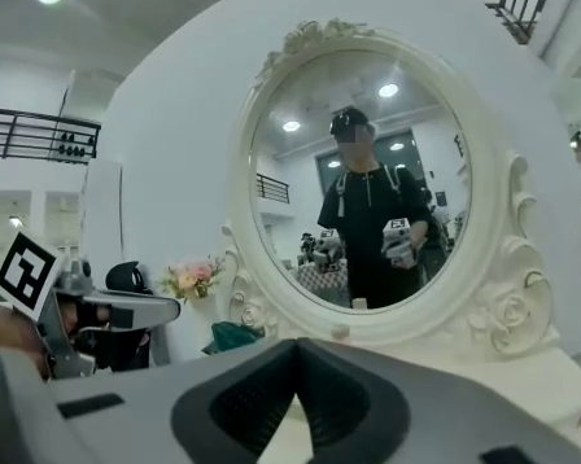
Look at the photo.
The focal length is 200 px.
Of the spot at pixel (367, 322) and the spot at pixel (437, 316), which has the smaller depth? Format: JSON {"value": "spot at pixel (437, 316)"}
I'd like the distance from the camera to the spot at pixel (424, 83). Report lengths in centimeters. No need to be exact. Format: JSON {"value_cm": 28}
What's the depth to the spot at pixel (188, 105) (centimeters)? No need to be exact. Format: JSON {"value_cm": 66}
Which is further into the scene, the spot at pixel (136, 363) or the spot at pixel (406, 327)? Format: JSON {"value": "spot at pixel (136, 363)"}
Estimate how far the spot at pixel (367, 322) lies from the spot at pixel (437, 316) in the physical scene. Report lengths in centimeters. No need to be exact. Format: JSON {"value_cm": 12}
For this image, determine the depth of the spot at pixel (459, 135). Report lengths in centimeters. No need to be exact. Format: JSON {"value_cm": 26}
